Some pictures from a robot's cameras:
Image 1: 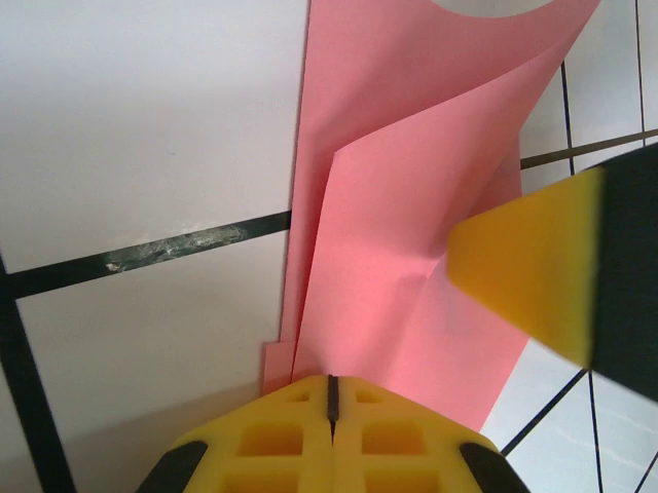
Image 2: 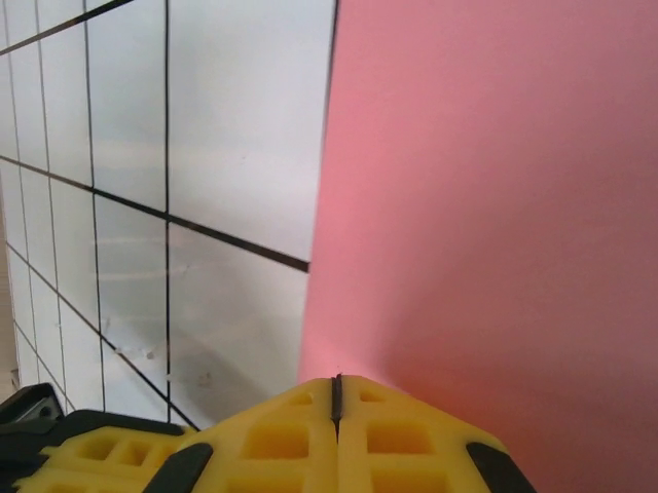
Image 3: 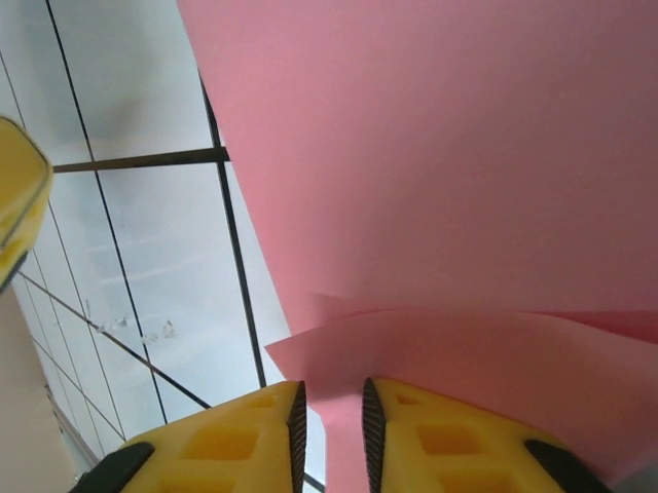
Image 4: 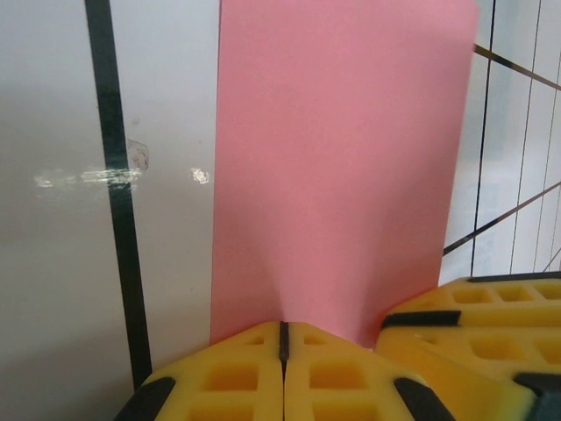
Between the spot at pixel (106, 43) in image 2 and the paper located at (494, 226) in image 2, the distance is 23.0 centimeters.
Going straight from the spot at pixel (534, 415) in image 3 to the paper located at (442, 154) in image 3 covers 4.5 centimeters.
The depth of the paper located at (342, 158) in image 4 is 10.7 centimeters.
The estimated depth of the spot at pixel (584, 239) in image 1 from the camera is 6.8 centimeters.
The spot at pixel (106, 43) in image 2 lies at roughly 21.8 centimeters from the camera.
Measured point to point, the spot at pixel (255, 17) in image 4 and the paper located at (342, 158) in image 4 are 4.7 centimeters apart.
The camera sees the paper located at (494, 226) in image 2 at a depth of 8.9 centimeters.
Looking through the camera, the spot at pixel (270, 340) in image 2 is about 14.9 centimeters away.
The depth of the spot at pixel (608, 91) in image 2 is 7.2 centimeters.
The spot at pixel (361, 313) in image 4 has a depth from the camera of 12.7 centimeters.
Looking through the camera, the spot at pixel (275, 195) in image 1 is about 8.7 centimeters away.
